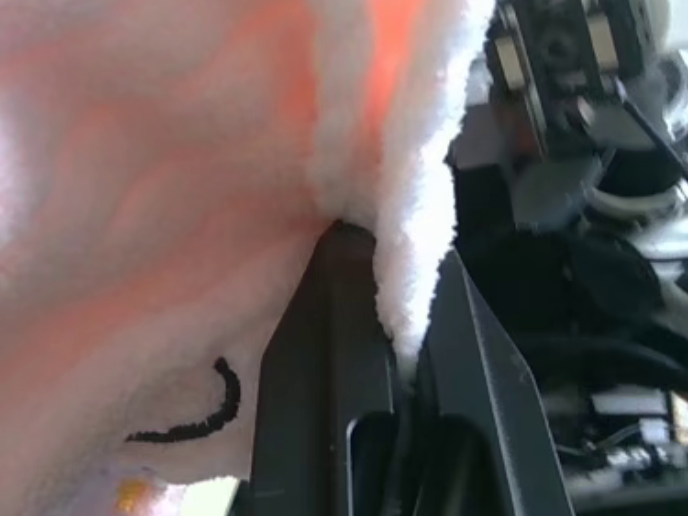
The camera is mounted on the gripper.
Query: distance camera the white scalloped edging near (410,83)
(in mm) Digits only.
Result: 140
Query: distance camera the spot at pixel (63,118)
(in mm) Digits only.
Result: 171
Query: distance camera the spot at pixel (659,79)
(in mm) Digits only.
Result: 312
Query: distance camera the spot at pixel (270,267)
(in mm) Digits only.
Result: 164
